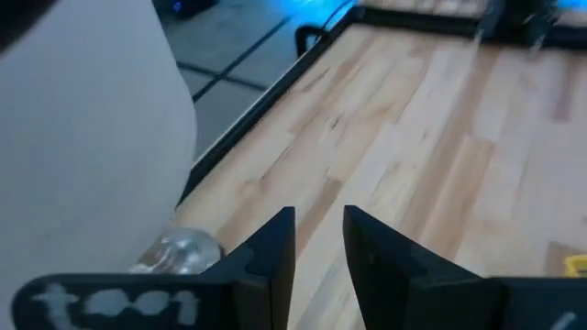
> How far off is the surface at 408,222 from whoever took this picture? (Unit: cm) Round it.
Approx. 41 cm
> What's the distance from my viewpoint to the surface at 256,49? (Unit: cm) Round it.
Approx. 257 cm
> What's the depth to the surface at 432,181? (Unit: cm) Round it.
Approx. 45 cm
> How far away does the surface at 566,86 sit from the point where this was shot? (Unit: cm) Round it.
Approx. 53 cm
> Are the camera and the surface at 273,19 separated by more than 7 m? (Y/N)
N
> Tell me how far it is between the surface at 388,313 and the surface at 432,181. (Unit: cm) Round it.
Approx. 42 cm
